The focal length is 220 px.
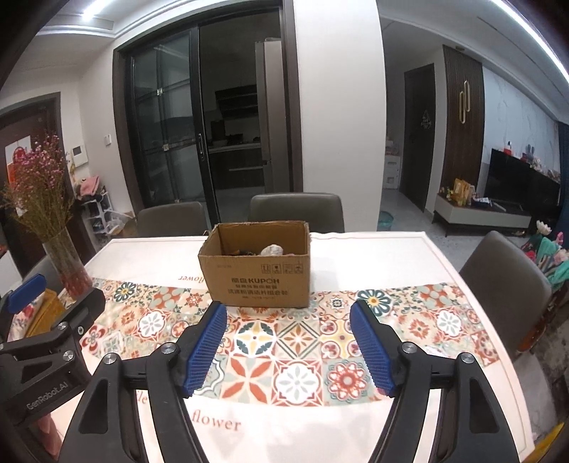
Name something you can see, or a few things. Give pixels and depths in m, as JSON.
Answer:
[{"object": "cardboard box", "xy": [257, 281], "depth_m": 0.448}]

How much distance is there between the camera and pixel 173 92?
1231 mm

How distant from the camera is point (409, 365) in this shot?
0.217 ft

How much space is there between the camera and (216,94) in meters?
2.818

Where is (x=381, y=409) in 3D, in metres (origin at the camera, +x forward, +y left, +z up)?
(0.271, -0.159, -0.278)

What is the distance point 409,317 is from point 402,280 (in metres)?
0.135

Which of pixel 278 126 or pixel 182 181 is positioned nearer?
pixel 278 126

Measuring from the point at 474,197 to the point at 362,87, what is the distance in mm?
1922

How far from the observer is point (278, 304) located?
19.13 inches

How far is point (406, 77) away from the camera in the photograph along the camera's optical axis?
2298 millimetres

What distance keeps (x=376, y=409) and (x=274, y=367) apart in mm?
205

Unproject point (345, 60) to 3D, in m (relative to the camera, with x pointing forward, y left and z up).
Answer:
(1.012, -0.372, 1.204)

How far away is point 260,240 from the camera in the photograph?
563 millimetres

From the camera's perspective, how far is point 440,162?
2043mm

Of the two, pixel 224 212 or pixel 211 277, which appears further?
pixel 224 212

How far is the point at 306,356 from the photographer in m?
0.384

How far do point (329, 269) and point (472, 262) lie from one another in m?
0.529

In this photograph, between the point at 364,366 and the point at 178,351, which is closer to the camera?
the point at 178,351
